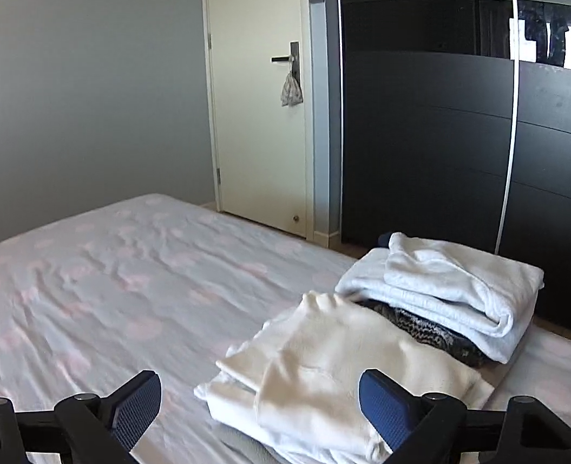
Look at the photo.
What's the camera depth reading for pixel column 111, row 158? -> Approx. 6.9 ft
Checking: how far is pixel column 196, row 429 from my camera right now? -> Approx. 1.5 ft
Please tell me the depth of pixel column 233, row 384 as seen from the camera. -> Approx. 1.5 ft
Quick one: pixel column 495, row 188 nearer the lens than pixel column 282, row 297? -> No
